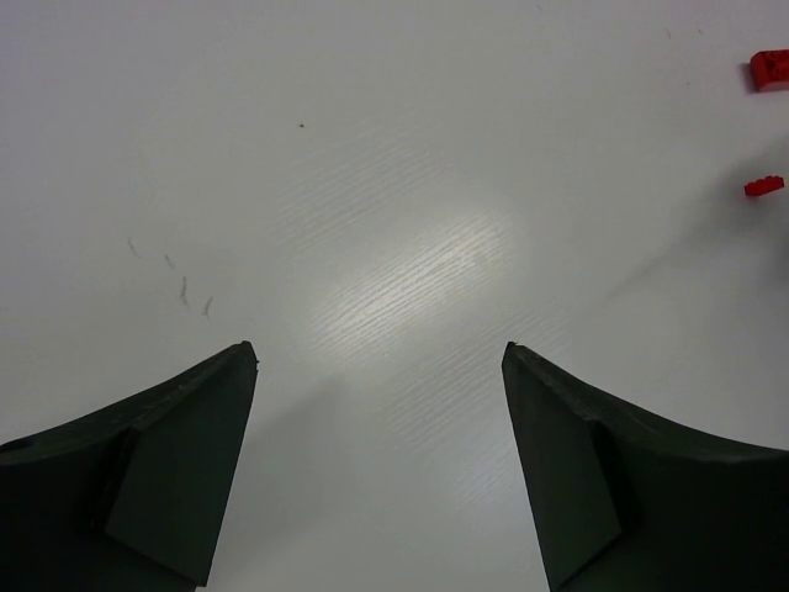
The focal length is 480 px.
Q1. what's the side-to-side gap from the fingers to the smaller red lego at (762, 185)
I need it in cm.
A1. 33.4cm to the right.

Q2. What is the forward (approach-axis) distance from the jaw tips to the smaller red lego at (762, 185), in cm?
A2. 26.7cm.

